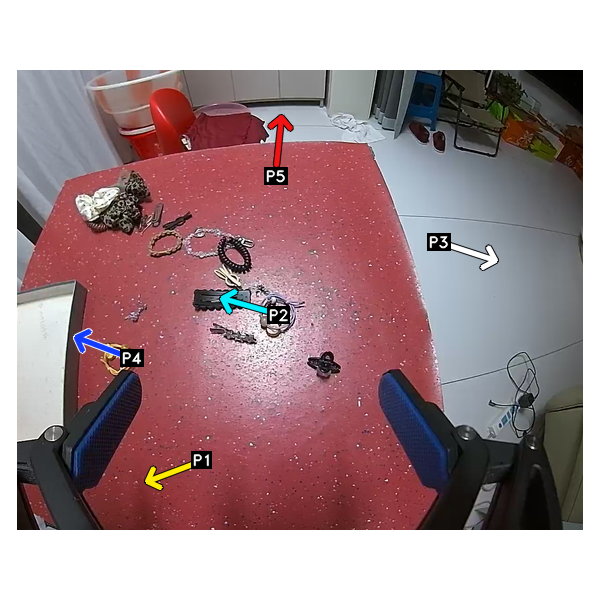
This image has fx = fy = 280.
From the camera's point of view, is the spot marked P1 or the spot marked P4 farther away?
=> the spot marked P4
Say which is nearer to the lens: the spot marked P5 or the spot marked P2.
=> the spot marked P2
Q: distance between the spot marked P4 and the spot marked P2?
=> roughly 24.5 cm
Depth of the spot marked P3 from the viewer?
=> roughly 114.8 cm
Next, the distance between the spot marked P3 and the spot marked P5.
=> roughly 146.9 cm
